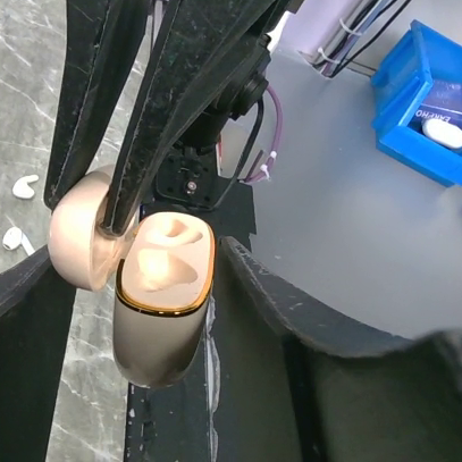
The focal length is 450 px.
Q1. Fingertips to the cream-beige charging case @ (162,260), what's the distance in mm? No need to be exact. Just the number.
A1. 40

